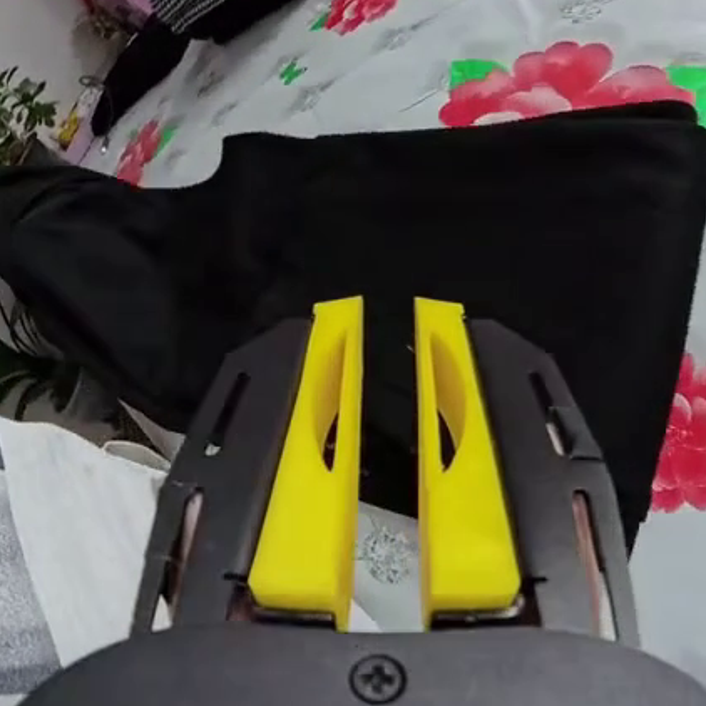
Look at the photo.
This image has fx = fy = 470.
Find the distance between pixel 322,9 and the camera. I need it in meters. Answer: around 0.532m
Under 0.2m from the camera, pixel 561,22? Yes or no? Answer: no
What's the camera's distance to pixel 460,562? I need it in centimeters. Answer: around 6.4cm
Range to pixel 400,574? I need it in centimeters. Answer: around 26.2cm
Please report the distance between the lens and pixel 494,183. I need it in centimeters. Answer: around 28.3cm
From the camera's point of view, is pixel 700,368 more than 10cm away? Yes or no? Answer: yes
